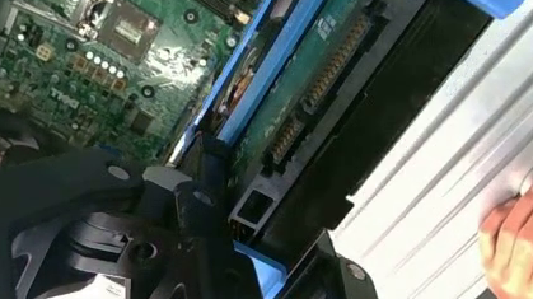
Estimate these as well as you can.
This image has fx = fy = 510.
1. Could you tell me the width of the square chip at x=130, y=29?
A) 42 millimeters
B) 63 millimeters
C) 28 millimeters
A
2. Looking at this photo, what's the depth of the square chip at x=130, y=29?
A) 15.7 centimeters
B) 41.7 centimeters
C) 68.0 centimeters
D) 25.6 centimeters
B
